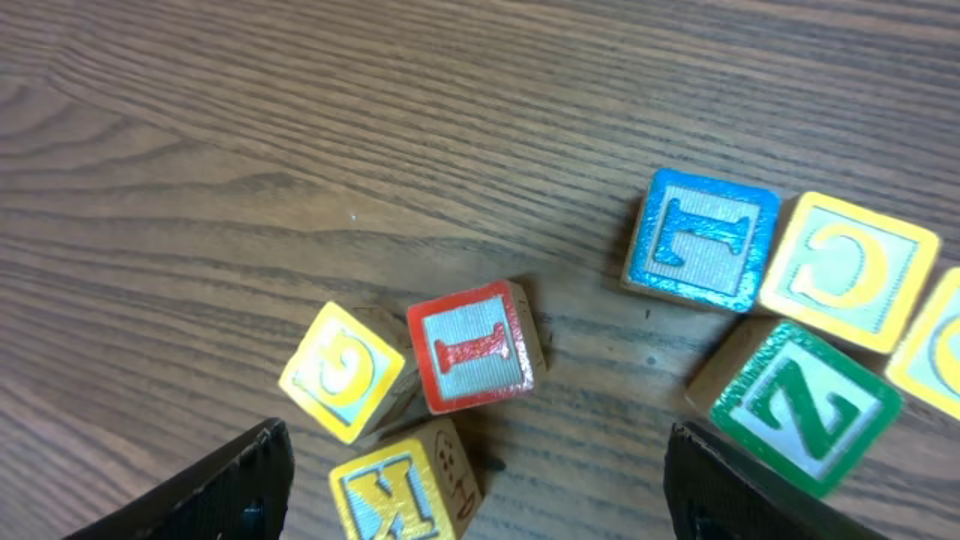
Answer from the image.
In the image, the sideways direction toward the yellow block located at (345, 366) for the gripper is left.
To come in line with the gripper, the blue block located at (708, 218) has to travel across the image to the left.
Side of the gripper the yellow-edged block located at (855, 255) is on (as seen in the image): right
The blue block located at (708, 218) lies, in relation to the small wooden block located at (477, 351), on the right side of it in the image.
